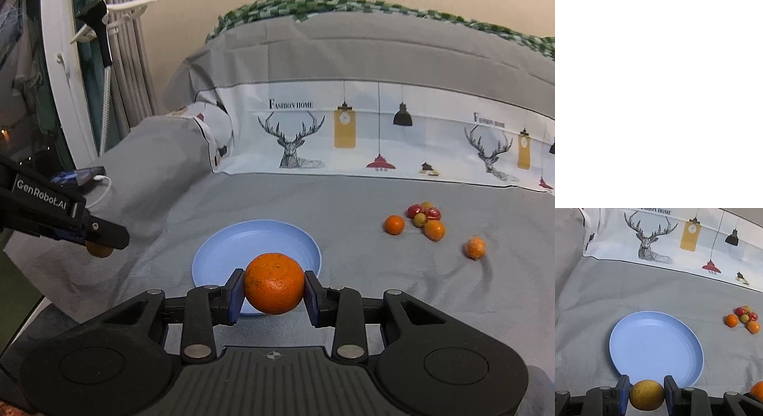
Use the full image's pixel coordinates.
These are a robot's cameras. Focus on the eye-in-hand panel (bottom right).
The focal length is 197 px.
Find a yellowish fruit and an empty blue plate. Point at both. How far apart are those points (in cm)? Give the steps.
Yellowish fruit: at (646, 394), depth ≈ 12.4 cm
Empty blue plate: at (655, 345), depth ≈ 41.6 cm
Offset across the image ≈ 2.1 cm
Depth offset = 41.6 − 12.4 = 29.2 cm
Distance = √(offset across the image² + depth offset²) = √(2.1² + 29.2²) = 29.3 cm
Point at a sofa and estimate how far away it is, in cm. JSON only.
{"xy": [679, 294], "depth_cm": 54.9}
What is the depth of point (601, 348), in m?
0.382
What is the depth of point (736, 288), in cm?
64.9
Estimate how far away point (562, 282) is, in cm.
38.0
